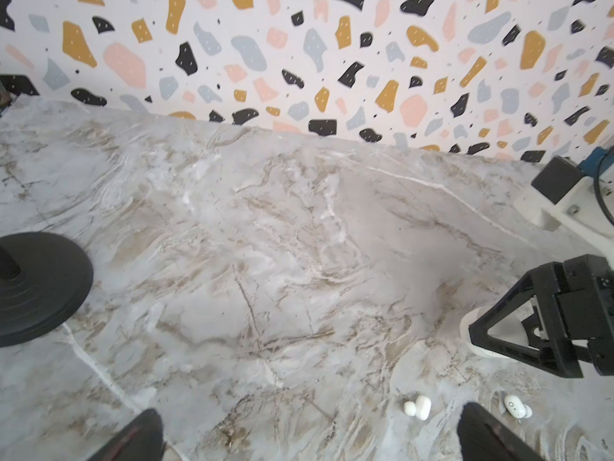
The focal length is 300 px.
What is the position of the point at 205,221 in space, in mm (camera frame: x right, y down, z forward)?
(-132, -10, 391)

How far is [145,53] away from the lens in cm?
48.4

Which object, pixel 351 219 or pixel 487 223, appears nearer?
pixel 351 219

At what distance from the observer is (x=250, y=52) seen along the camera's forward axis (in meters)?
0.501

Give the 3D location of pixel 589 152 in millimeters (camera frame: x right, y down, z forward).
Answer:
(665, -169, 717)

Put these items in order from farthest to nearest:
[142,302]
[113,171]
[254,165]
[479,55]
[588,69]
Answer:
[588,69]
[479,55]
[254,165]
[113,171]
[142,302]

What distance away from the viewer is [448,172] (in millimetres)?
590

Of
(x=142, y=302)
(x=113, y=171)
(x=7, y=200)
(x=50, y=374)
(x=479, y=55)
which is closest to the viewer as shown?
(x=50, y=374)

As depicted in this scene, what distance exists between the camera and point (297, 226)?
419mm

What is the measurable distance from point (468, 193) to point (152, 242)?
52.7 cm

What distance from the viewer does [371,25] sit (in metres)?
0.497

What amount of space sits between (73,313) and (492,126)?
76.1cm

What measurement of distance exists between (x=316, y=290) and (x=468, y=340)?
6.53 inches

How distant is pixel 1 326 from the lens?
25.2cm

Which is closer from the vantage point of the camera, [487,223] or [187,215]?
[187,215]

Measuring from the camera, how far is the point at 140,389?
254 millimetres

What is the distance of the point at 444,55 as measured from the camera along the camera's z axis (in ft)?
1.770

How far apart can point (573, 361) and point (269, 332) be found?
0.804ft

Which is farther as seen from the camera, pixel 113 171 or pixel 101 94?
pixel 101 94

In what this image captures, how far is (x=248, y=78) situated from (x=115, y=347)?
0.430 metres

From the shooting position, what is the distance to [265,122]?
581 mm

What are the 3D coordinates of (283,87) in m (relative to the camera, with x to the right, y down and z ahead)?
(-0.041, -0.230, 0.544)

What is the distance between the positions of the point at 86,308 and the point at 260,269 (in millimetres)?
176
